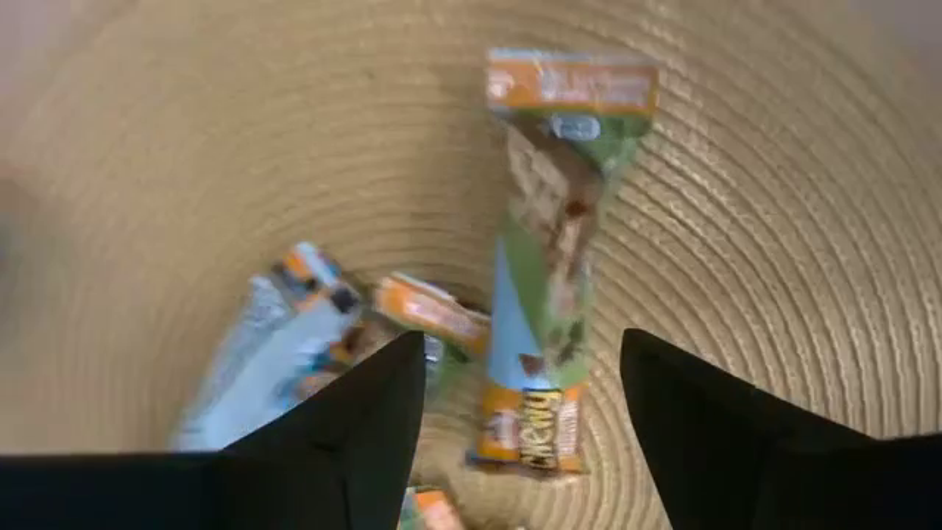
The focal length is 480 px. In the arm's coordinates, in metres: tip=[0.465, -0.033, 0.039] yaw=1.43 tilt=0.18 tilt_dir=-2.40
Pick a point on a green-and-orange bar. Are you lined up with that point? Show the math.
Green-and-orange bar: pixel (545, 258)
Going straight down, the gripper lands at: (526, 306)
Error right in the image ≈ 0.004 m
Error up in the image ≈ 0.015 m
Image right, in the arm's axes = (cos(yaw), sin(yaw)) = (cos(1.43), sin(1.43)) = (0.140, 0.990)
Image up, in the arm's axes = (-sin(yaw), cos(yaw)) = (-0.990, 0.140)
Move = error right · image right + error up · image up = 0.004 · (0.140, 0.990) + 0.015 · (-0.990, 0.140) = (-0.014, 0.006) m
New position = tip + move = (0.465, -0.033) + (-0.014, 0.006) = (0.451, -0.027) m
Distance to move = √((-0.014)² + 0.006²) = 0.015 m
Lined up (within 0.02 m)? 0.015 < 0.02, so yes
